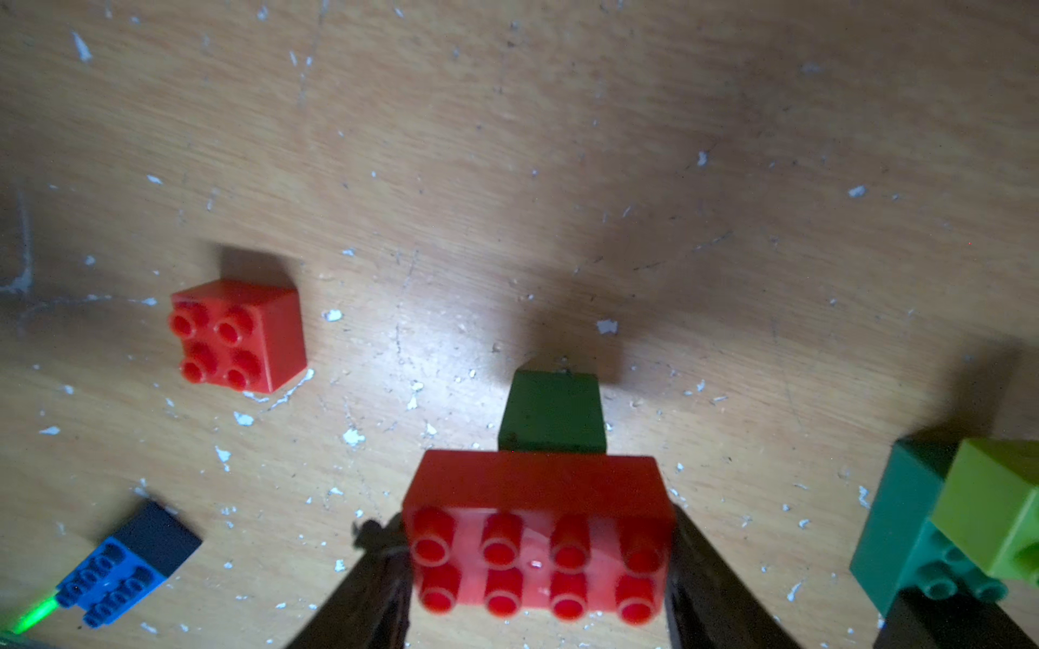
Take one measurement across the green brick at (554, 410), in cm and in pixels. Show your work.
Actual size: about 3.0 cm
Endpoints: (504, 409), (602, 412)
Size in the image = sqrt((602 - 504)^2 + (412 - 409)^2) = 98 px
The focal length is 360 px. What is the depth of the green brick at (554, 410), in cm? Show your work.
Distance from the camera = focal length * actual size / size in the image = 360 * 3.0 / 98 = 11.0 cm
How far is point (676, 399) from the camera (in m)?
0.135
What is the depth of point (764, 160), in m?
0.107
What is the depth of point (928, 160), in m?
0.103
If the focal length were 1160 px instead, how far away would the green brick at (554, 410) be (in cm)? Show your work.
Distance from the camera = focal length * actual size / size in the image = 1160 * 3.0 / 98 = 35.5 cm
